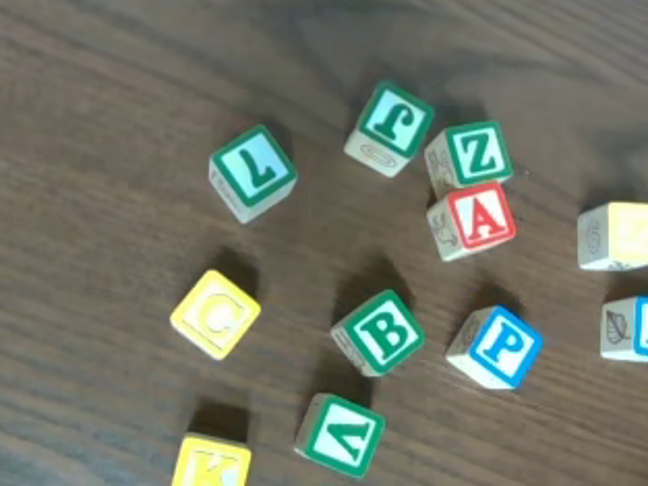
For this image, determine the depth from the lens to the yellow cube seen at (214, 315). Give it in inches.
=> 11.7 in
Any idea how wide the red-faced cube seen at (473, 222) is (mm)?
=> 38 mm
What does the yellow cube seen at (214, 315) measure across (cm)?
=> 2.9 cm
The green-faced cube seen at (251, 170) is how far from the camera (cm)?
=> 30.6 cm
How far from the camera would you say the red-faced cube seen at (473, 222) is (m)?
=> 0.326 m
